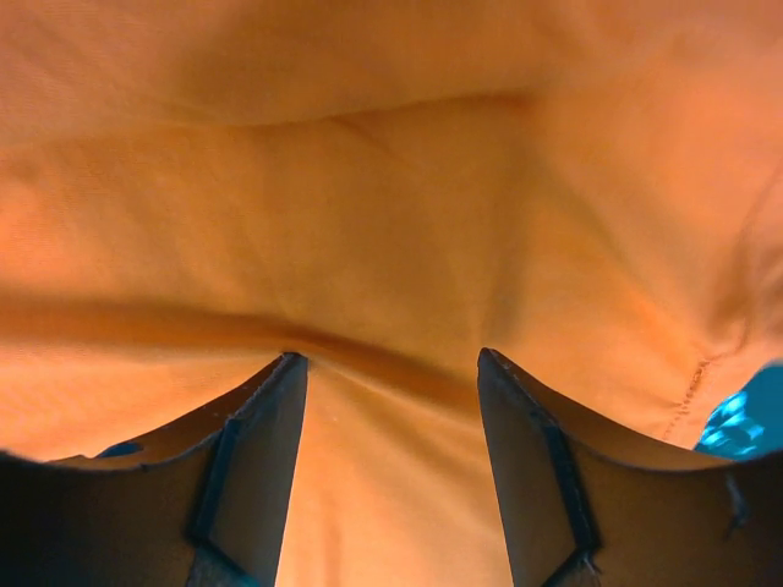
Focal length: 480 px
- The distance from the gripper fingertips to the orange cloth at [384, 190] is what? Use cm.
- Around 5.4 cm, I'd say.
